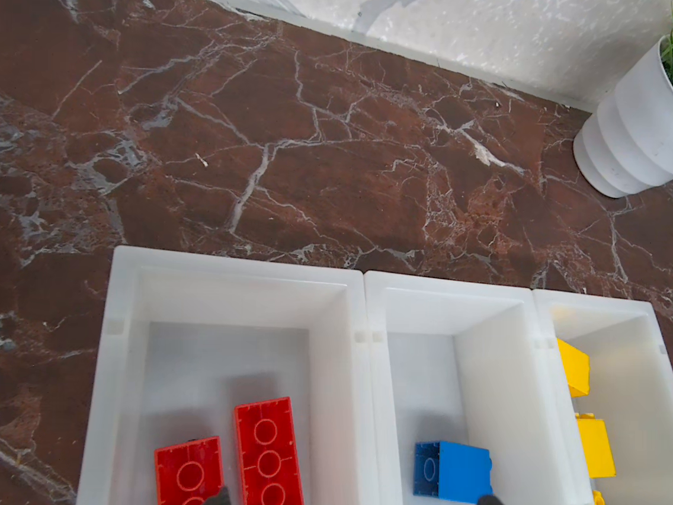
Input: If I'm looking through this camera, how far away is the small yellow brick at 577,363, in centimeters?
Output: 32.1 centimeters.
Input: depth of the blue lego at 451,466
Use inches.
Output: 9.9 inches.
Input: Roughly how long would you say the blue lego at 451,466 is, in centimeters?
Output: 4.9 centimeters.
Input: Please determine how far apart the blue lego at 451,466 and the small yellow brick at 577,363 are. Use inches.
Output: 5.8 inches.
